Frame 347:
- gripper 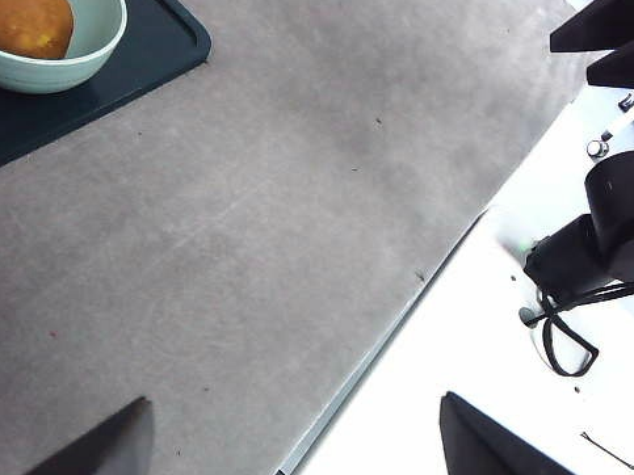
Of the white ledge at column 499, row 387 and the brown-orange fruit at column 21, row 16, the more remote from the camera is the white ledge.
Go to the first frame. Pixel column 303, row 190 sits forty-seven centimetres from the camera.
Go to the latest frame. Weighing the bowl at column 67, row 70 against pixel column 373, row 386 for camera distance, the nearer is the bowl at column 67, row 70.
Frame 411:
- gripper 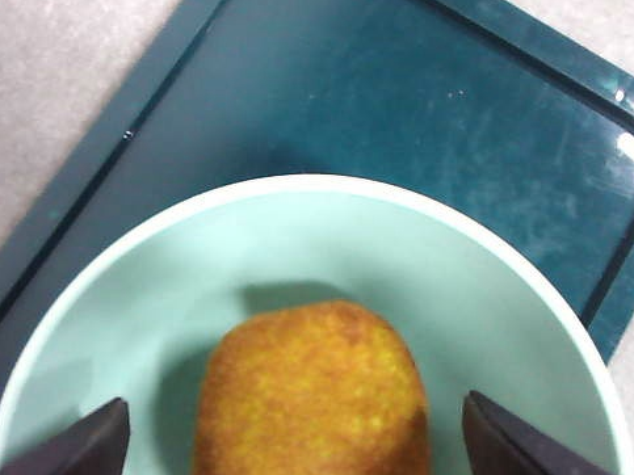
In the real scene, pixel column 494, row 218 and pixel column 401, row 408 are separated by eight centimetres, point to point.
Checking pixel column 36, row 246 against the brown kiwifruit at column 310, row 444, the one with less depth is the brown kiwifruit at column 310, row 444.
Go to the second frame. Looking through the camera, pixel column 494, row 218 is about eighteen centimetres away.
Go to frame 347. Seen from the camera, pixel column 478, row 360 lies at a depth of forty-seven centimetres.
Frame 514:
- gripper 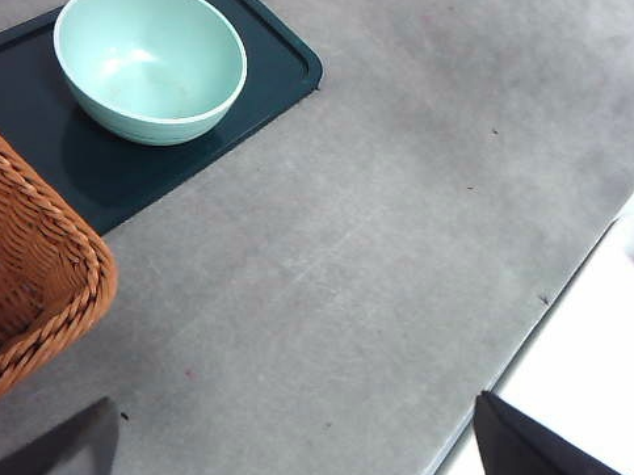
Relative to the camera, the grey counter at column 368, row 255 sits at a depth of forty-four centimetres.
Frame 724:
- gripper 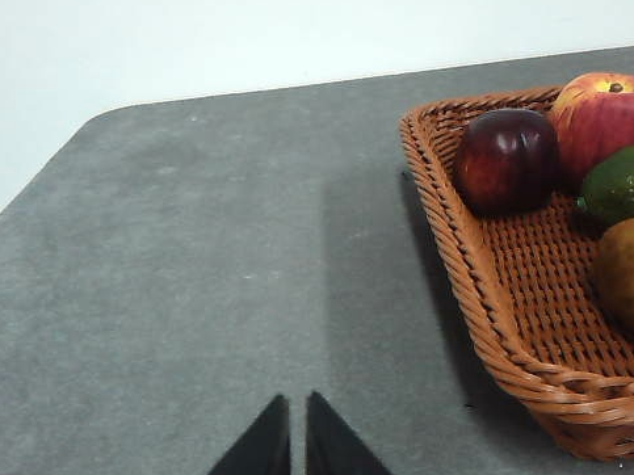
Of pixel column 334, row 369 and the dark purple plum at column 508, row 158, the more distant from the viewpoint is the dark purple plum at column 508, row 158.
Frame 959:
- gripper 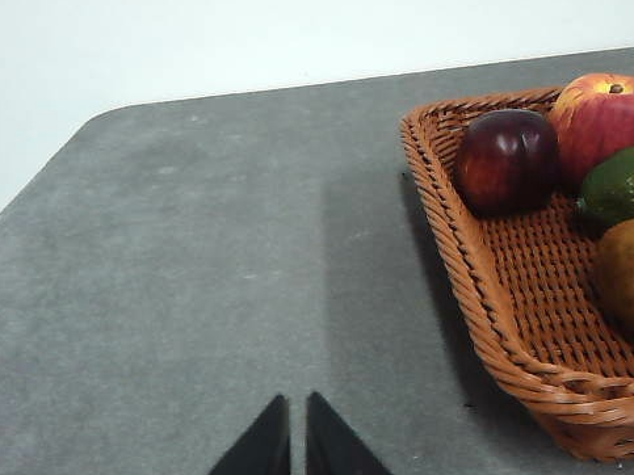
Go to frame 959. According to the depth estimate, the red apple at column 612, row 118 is thirty-five centimetres from the camera.
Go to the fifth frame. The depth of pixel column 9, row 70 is seventy-one centimetres.
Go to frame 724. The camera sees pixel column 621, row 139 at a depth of thirty-five centimetres.
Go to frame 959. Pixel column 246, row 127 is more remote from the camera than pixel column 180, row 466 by thirty-eight centimetres.
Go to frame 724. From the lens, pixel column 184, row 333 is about thirty-three centimetres away.
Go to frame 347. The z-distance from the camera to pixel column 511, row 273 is fifty-four centimetres.
